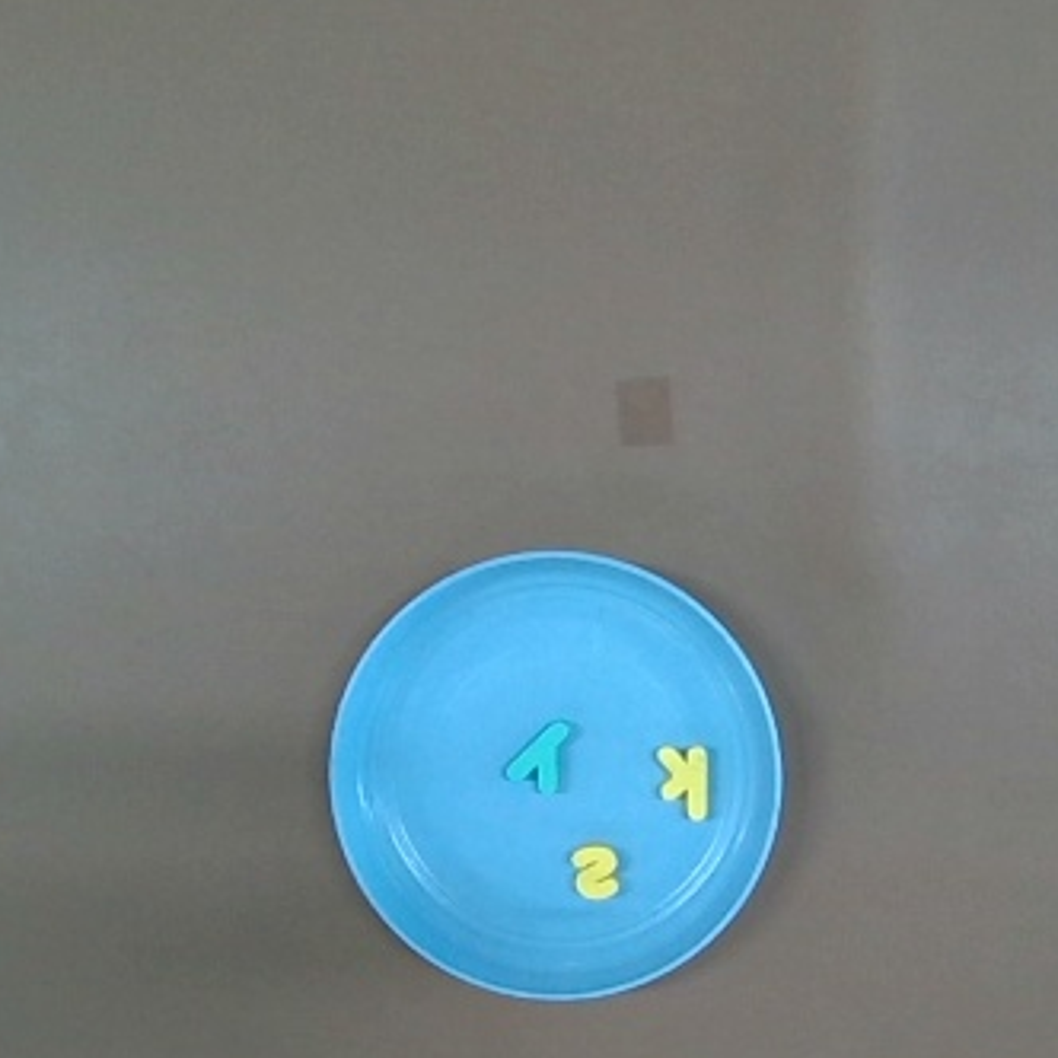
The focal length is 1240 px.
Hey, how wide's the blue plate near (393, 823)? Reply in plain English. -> The width across the blue plate near (393, 823) works out to 201mm.
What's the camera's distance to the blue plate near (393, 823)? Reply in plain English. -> The blue plate near (393, 823) has a depth from the camera of 557mm.
